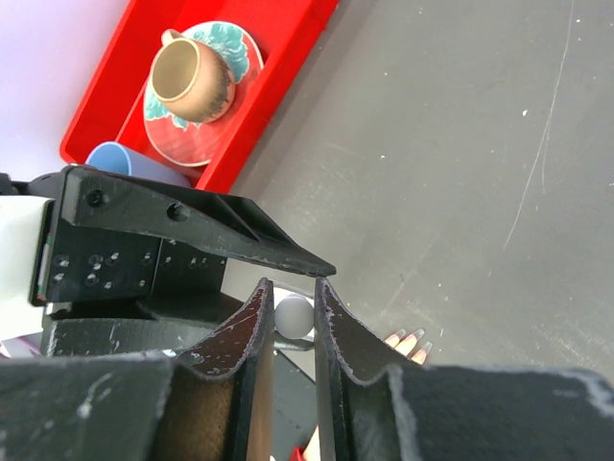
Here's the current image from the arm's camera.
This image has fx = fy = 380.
depth of the point at (x=246, y=29) - 56 cm
estimated depth of the point at (x=295, y=37) - 46 cm
greater camera distance (the point at (x=198, y=330), the point at (x=430, y=97)) - The point at (x=430, y=97)
depth reading for the point at (x=500, y=144) - 42 cm
the point at (x=82, y=400) camera depth - 3 cm
the point at (x=500, y=144) to the point at (x=430, y=97) straight line - 10 cm
the point at (x=392, y=79) depth from viewpoint - 47 cm
distance the point at (x=246, y=29) to the point at (x=295, y=37) - 14 cm
